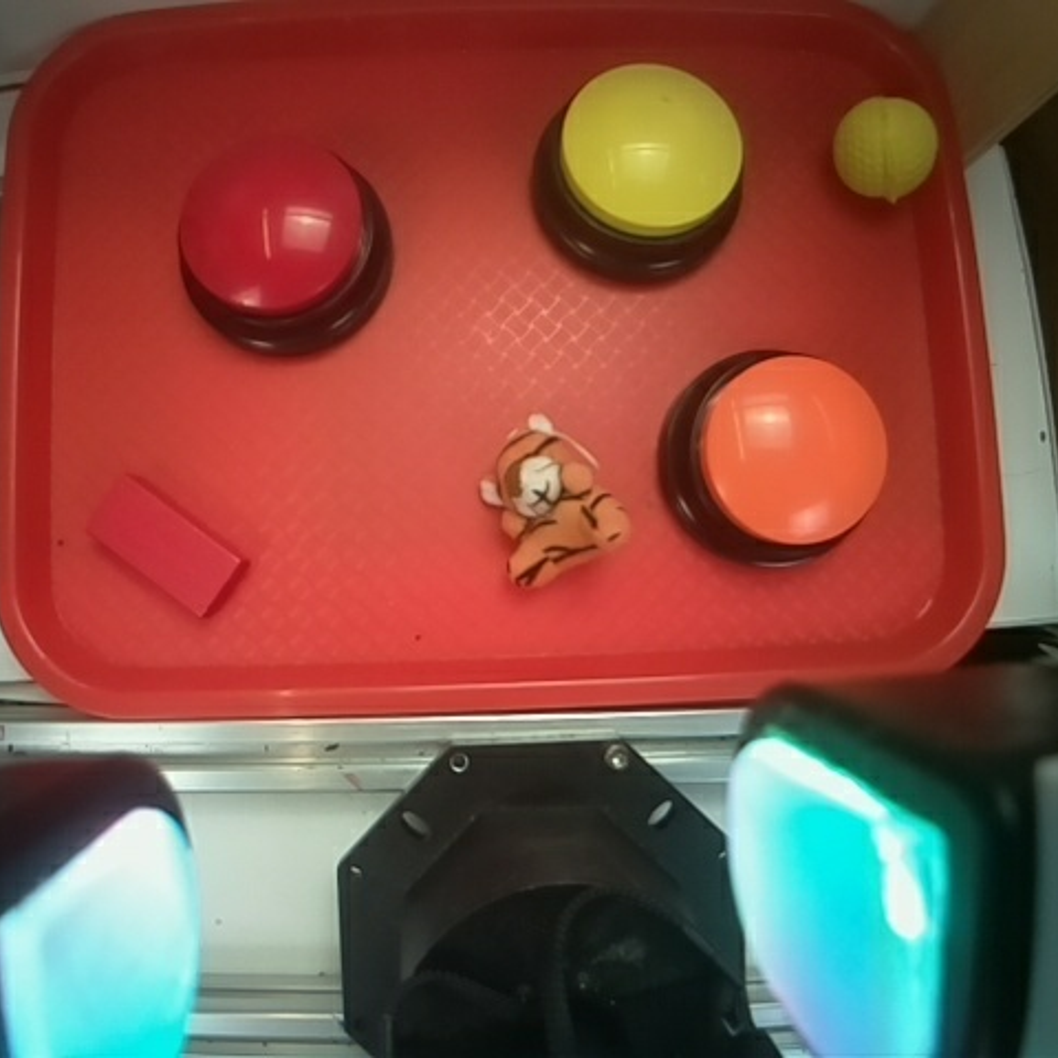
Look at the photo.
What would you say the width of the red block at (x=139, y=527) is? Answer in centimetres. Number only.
2.8
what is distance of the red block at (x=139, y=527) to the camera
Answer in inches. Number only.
10.9
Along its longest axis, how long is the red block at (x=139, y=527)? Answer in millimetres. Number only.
60
